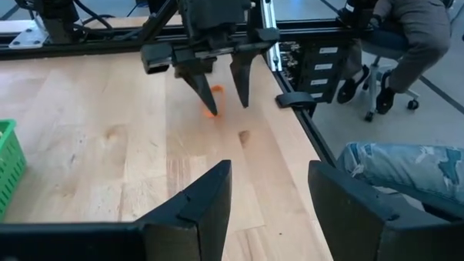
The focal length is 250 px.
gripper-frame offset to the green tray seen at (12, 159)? Left by 9.9 inches, down by 2.5 inches, forward by 5.0 inches.
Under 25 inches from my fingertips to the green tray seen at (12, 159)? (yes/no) Yes.
